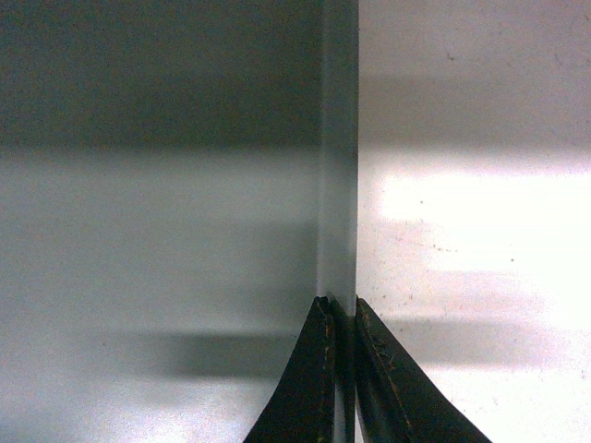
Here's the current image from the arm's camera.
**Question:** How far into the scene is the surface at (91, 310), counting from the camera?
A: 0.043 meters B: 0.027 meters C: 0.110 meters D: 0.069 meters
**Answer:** C: 0.110 meters

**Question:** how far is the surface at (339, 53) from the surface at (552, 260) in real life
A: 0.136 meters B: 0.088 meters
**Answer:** B: 0.088 meters

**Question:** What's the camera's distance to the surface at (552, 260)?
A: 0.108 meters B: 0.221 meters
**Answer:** A: 0.108 meters

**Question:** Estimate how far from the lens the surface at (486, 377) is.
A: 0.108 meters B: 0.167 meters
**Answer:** A: 0.108 meters

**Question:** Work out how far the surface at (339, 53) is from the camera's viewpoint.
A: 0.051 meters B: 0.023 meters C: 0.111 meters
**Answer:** C: 0.111 meters

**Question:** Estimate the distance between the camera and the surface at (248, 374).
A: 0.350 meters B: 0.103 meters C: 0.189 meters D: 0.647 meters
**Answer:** B: 0.103 meters

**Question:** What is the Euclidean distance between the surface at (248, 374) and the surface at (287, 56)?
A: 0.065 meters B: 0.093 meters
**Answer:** B: 0.093 meters

